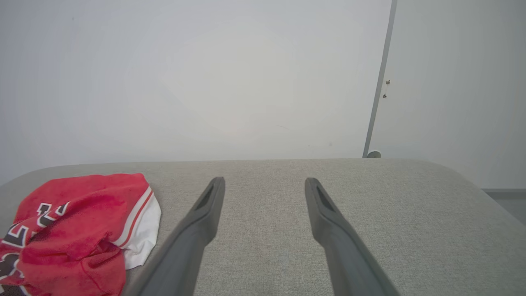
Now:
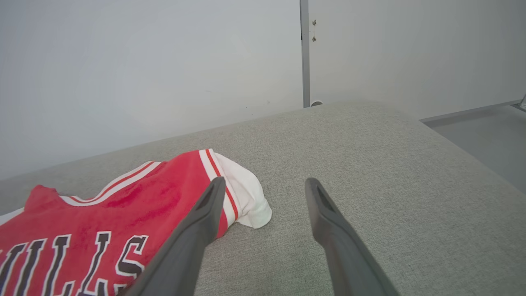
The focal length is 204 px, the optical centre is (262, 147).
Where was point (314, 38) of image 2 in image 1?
[384, 96]
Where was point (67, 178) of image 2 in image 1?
[162, 175]
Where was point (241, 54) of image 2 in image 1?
[317, 99]
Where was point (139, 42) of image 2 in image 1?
[236, 77]
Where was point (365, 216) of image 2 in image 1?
[435, 276]
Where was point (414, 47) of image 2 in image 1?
[486, 119]
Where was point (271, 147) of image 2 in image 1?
[341, 190]
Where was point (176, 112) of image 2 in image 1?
[247, 137]
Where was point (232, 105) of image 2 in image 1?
[297, 141]
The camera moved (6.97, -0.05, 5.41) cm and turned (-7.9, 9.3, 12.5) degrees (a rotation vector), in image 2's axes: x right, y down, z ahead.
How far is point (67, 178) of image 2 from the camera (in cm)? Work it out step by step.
Same point in image 1: (162, 175)
Lens distortion: too large to triangulate
Estimated depth: about 33.3 cm
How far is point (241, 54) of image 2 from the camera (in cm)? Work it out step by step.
Same point in image 1: (317, 99)
Lens distortion: small
With the camera's turn undone = (317, 99) rotated by (7.9, -9.3, -12.5) degrees = (270, 62)
Parallax in x = 270 - 241 = 29 px
Pixels from centre = 270 - 262 = 8 px
Depth = (focal length * move right - pixels from centre * move ahead) / parallax = (204 * 6.97 - 8 * 5.41) / 29 = (1421.88 - 43.28) / 29 = 1378.6 / 29 = 47.5 cm
